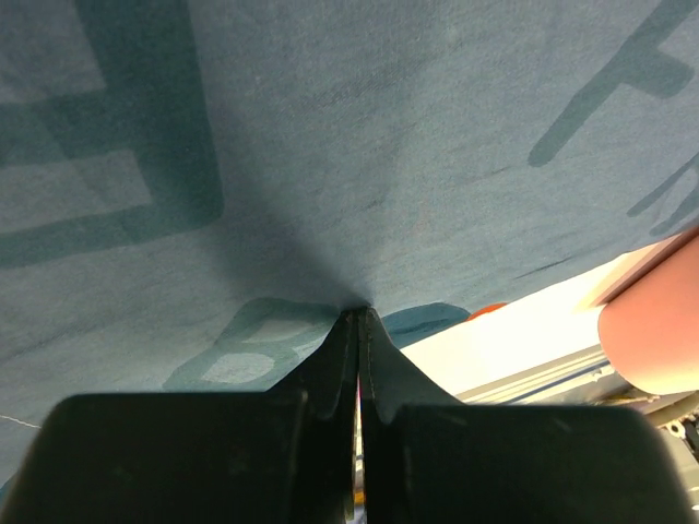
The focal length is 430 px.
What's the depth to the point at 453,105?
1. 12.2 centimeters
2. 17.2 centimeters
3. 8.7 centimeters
3
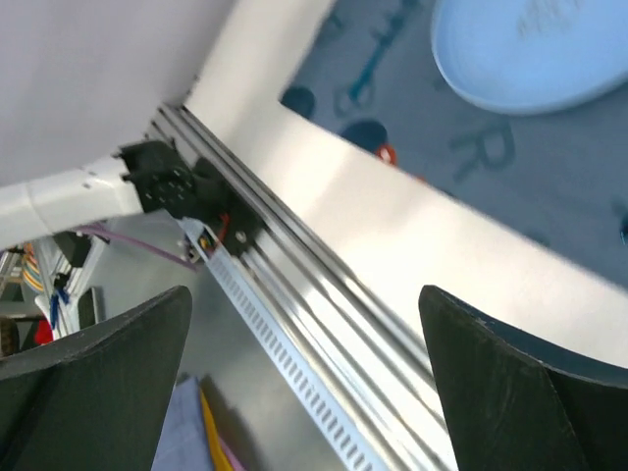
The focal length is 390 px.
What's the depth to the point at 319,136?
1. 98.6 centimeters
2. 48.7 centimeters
2
